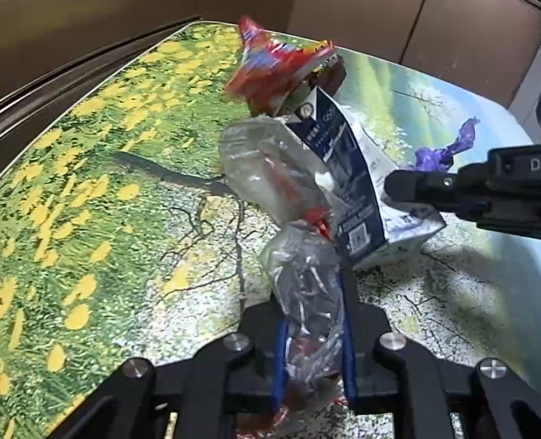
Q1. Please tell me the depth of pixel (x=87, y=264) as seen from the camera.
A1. 16 centimeters

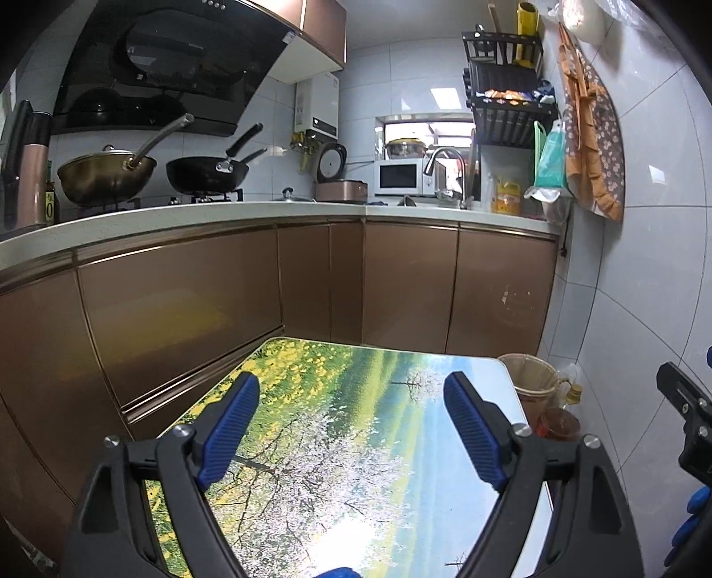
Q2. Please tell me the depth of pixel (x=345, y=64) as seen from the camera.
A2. 154 centimeters

